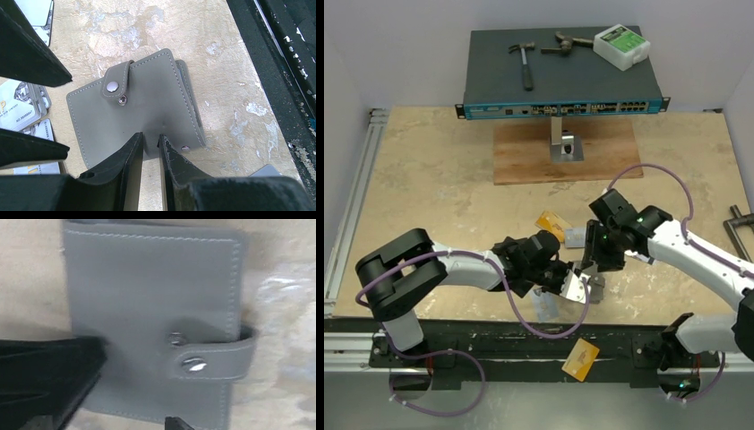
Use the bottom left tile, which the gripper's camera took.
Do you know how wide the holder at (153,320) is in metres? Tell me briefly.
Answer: roughly 0.085 m
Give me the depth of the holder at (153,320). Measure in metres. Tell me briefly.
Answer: Estimated at 0.197 m.
